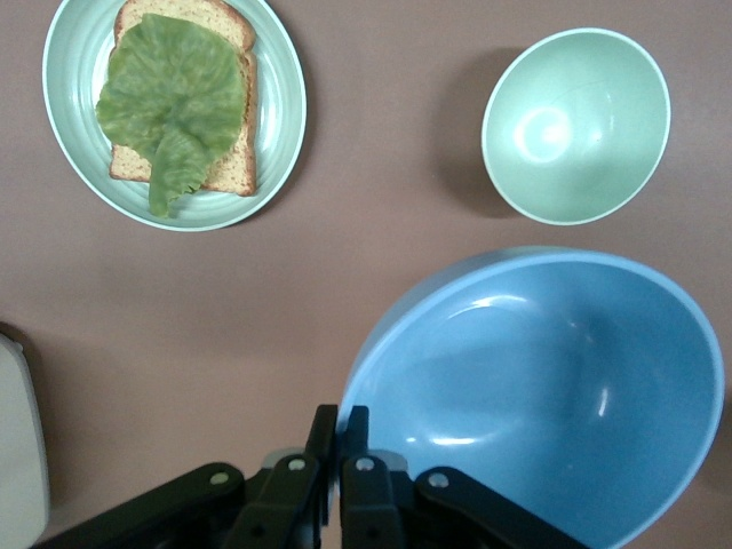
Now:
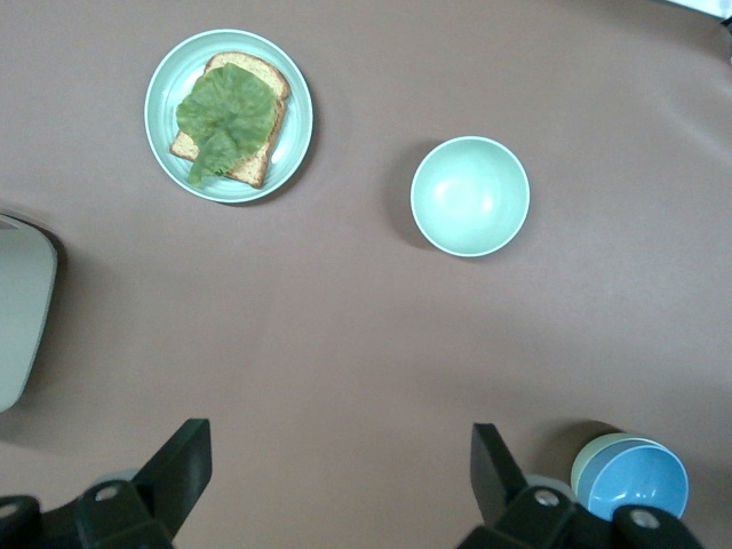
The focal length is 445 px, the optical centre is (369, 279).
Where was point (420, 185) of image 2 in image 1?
[494, 130]
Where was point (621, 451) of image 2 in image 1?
out of view
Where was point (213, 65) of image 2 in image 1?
[125, 25]
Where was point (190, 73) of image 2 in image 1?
[97, 48]
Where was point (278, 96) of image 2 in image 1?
[239, 48]
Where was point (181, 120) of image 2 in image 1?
[108, 128]
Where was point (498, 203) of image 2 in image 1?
[611, 126]
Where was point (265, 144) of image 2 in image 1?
[243, 129]
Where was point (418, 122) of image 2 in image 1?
[462, 29]
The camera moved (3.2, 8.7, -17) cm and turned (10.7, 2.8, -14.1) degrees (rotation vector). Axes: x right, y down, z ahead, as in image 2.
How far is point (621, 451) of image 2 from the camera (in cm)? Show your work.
Match in image 1: out of view, so can't triangulate
Depth ~ 50.6 cm
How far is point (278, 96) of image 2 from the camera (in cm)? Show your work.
Match in image 1: (239, 48)
Lens distortion: small
Without the rotation = (239, 48) rotated by (-10.7, -2.8, 14.1) degrees = (273, 118)
Shift in y = 118 - 96 = 22 px
Pixels from centre = 118 - 279 = -161 px
Depth = (focal length * move down - pixels from centre * move ahead) / shift = (445 * 8.7 - (-161) * (-17)) / 22 = (3871.5 - 2737) / 22 = 1134.5 / 22 = 51.6 cm
